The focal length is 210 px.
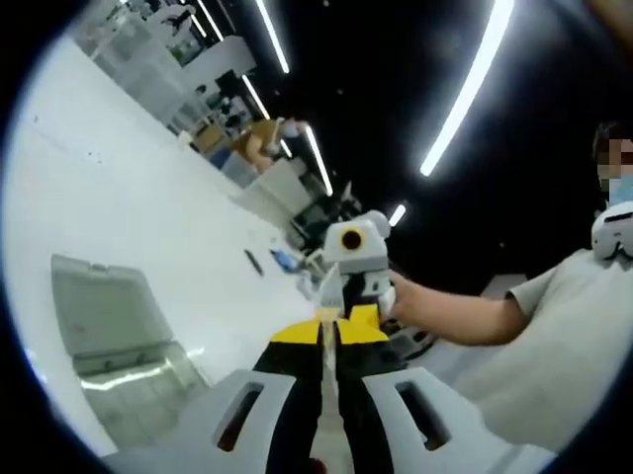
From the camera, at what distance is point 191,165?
801mm

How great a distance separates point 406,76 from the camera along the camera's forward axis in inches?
84.27

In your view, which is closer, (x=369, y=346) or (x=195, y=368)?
(x=369, y=346)

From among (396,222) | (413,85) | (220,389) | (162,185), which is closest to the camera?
(220,389)

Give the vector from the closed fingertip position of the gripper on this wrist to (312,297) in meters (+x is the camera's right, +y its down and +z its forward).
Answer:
(-0.068, 0.300, 0.903)

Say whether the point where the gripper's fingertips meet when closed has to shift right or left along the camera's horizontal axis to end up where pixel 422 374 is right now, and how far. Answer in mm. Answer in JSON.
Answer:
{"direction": "right", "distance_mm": 33}

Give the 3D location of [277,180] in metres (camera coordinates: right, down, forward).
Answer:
(-0.297, -0.299, 1.243)

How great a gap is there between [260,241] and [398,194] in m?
3.747

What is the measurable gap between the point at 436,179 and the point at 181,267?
11.673ft

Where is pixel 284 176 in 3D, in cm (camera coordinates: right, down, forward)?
(-25.9, -32.8, 126.5)

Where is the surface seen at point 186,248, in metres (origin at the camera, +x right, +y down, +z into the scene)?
(-0.329, 0.046, 0.415)

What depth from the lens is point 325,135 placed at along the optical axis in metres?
4.668

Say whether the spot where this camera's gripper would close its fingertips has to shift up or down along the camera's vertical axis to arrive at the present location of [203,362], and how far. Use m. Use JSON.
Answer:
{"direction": "down", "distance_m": 0.159}

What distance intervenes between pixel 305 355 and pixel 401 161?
3913 mm

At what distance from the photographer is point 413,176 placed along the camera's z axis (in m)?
3.469

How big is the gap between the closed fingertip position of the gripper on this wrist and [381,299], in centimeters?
8.1

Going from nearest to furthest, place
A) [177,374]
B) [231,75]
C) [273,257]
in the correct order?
1. [177,374]
2. [273,257]
3. [231,75]

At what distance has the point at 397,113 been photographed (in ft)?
9.167

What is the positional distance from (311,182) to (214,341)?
555.2 cm

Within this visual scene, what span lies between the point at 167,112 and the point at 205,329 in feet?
3.975

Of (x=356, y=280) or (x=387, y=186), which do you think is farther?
(x=387, y=186)

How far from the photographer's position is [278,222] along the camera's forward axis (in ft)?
5.482

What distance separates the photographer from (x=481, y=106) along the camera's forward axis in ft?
5.204

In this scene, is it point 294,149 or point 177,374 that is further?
point 294,149

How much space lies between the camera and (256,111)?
13.072 feet

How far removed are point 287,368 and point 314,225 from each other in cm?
213.6

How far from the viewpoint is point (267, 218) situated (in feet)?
4.960
